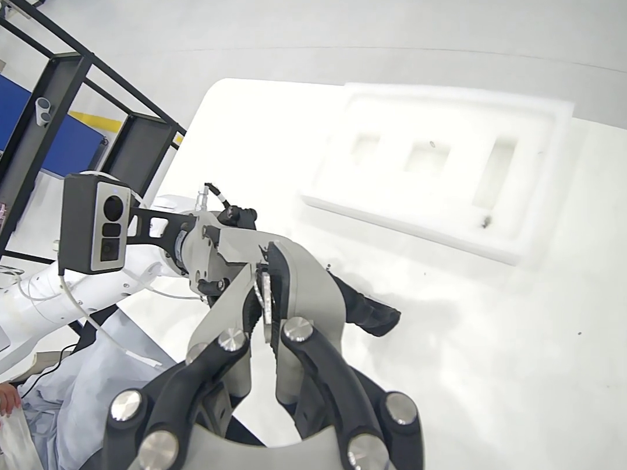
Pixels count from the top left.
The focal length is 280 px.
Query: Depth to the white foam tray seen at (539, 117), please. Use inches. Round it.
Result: I'd estimate 12 in.
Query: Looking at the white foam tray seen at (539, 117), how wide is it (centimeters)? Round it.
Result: That'd be about 30 cm.
